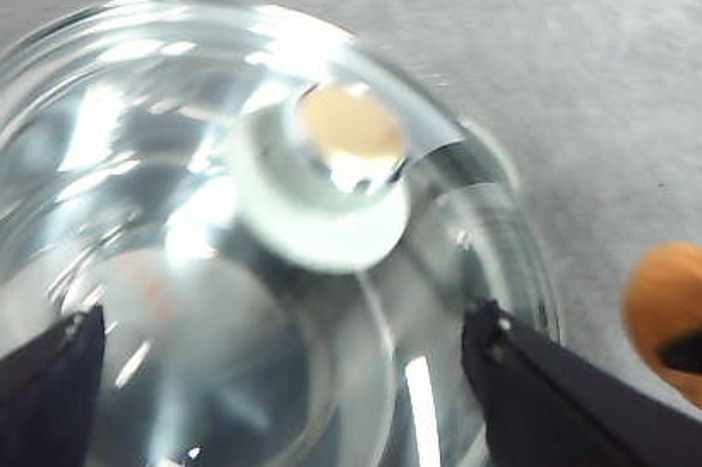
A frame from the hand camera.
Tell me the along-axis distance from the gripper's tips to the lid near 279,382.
22 cm
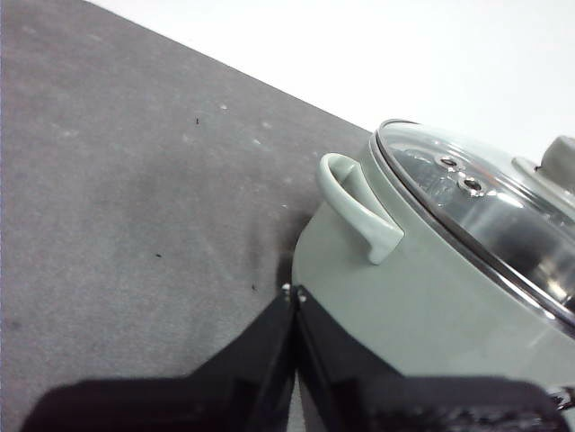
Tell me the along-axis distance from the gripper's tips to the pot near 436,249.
7 cm
